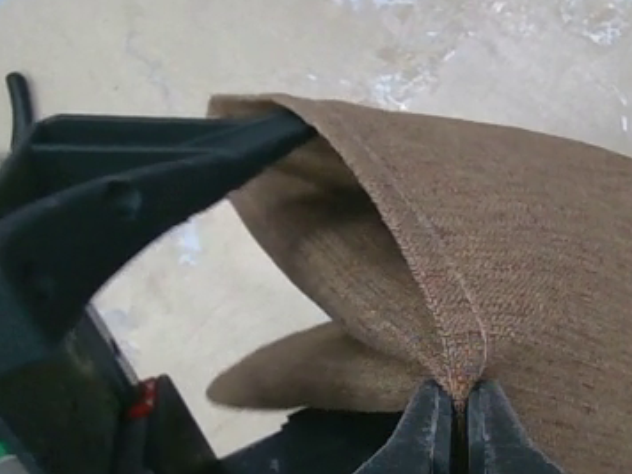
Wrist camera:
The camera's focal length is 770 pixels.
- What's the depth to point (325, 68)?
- 20.8 inches
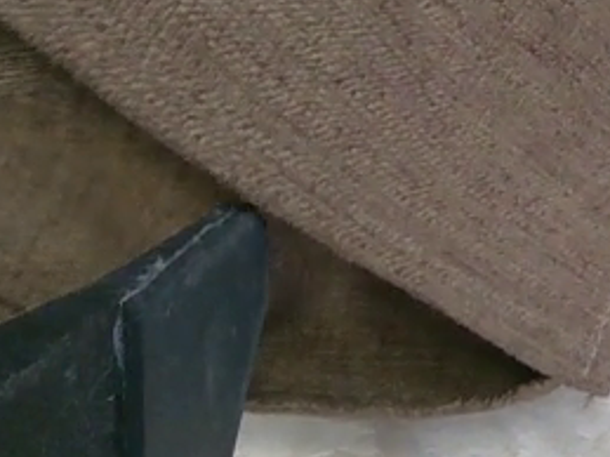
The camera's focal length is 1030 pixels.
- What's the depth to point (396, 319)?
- 7.7 inches
